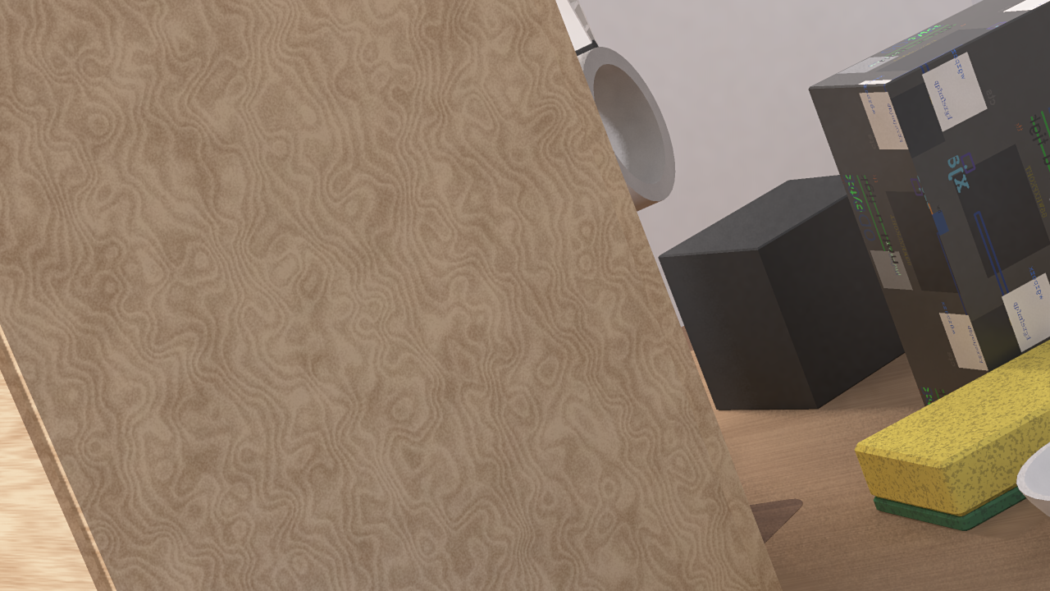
[request] Is the box at pixel 782,300 more in the foreground than pixel 21,394? (Y/N)
[reply] N.
[request] Distance to pixel 1047,403 exceeds distance to pixel 226,228 by how much?
[reply] 19.7 centimeters.
[request] i need the depth for pixel 700,438
[reply] 113.2 centimeters.
[request] Find out if pixel 362,382 is farther than 300 centimeters from the camera
(Y/N)
[reply] N.
[request] Pixel 581,113 is how far from the camera?
[reply] 111.4 centimeters.
[request] Measure the box at pixel 782,300 to pixel 362,382, straight line.
[reply] 40.6 centimeters.
